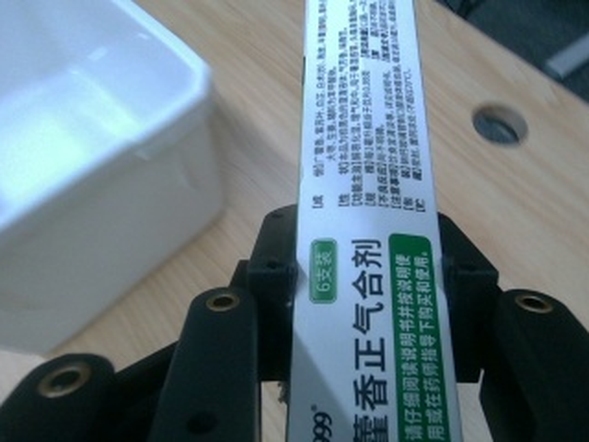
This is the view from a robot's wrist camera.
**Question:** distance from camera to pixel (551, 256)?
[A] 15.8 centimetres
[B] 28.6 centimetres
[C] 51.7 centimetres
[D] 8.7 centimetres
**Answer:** [B] 28.6 centimetres

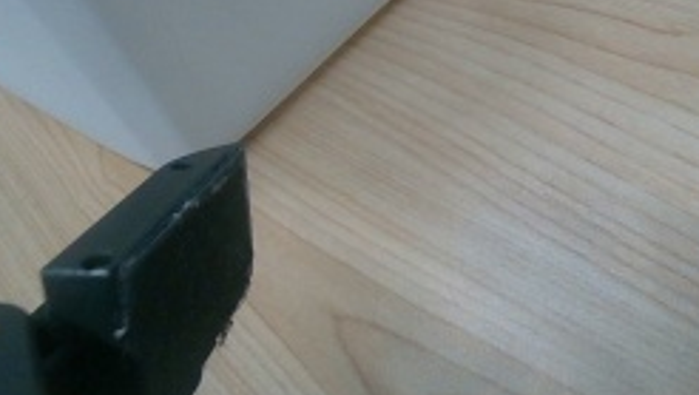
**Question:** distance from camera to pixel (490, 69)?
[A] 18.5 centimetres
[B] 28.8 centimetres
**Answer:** [A] 18.5 centimetres

